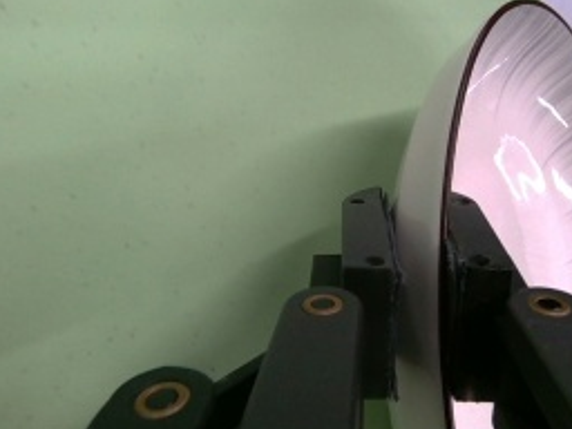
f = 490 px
Find a plate and give the pixel.
Answer: (541, 179)
Along the viewing direction, how far away is point (291, 106)? No need to be exact. Write numbers in words.
Answer: fourteen centimetres
